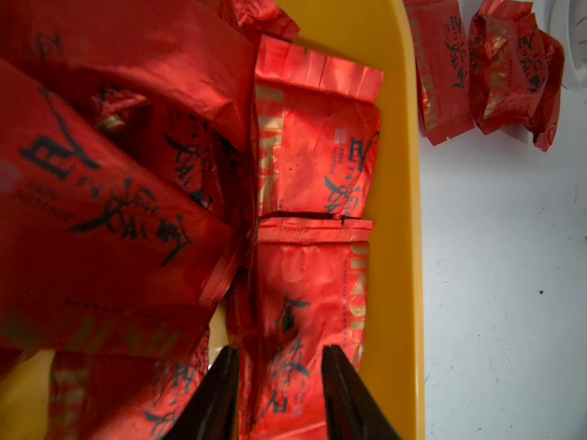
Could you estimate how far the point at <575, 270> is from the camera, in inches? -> 13.0
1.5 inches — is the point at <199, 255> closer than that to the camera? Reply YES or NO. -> NO
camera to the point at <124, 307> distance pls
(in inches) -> 3.0
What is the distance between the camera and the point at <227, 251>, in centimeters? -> 10.5
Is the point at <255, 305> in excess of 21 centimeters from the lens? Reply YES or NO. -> NO
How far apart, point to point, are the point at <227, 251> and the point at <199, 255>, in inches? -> 0.6
